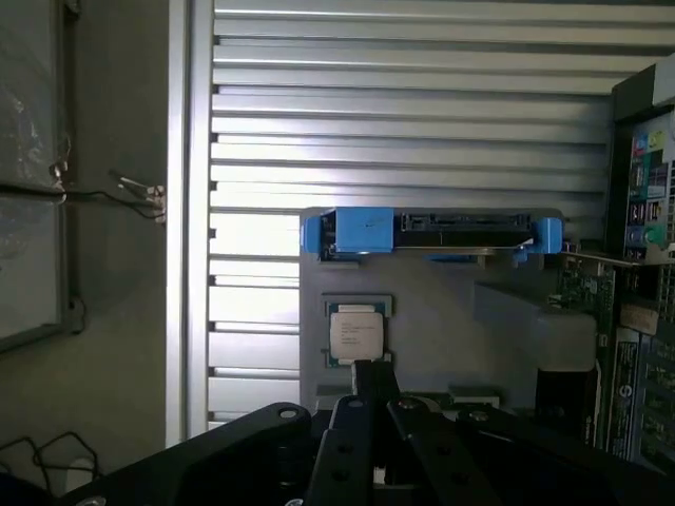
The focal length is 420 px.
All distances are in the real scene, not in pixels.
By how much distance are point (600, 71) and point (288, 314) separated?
326 millimetres

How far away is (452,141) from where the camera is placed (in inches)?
13.47

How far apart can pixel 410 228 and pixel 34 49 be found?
1263mm

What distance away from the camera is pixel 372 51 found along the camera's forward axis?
340 millimetres

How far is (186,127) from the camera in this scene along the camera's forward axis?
1.140 ft

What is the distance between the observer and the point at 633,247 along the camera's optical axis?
1.029 ft

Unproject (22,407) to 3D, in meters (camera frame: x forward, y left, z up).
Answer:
(1.226, 0.938, -0.447)

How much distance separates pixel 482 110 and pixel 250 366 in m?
0.29

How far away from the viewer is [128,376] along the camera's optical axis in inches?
47.27

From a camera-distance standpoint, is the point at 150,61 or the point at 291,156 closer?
the point at 291,156

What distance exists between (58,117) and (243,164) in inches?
39.66

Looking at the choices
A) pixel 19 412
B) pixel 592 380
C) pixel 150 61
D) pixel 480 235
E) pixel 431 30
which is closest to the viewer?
pixel 480 235

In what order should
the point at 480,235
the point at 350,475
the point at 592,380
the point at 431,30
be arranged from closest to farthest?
1. the point at 350,475
2. the point at 480,235
3. the point at 592,380
4. the point at 431,30

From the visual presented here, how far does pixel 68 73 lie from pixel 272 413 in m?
1.37

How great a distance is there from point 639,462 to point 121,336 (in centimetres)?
122.6

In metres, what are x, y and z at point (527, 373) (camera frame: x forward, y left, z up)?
(0.340, -0.158, -0.096)

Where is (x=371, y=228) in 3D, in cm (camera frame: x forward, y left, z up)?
(18.7, -1.6, 1.3)

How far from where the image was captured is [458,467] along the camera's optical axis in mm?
76

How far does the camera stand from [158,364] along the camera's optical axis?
3.914ft

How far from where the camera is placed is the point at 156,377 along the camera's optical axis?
1.20 m

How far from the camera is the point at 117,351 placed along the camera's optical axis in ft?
3.93

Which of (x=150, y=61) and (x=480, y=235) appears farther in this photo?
(x=150, y=61)

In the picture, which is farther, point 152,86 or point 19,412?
point 19,412
